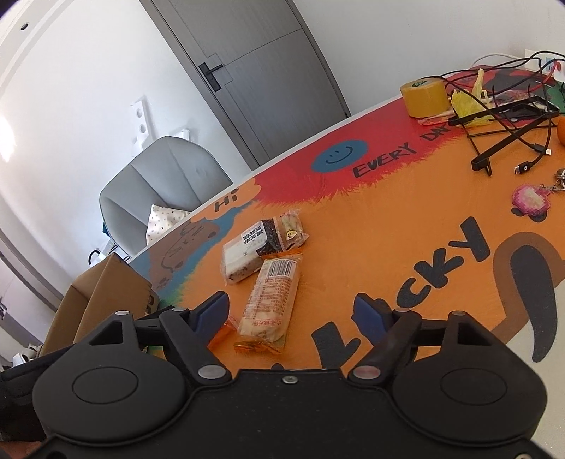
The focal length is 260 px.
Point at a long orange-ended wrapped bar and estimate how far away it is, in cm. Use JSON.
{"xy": [270, 300], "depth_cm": 21.5}
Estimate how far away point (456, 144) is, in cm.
27.6
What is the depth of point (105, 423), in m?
0.032
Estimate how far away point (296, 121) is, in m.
1.807
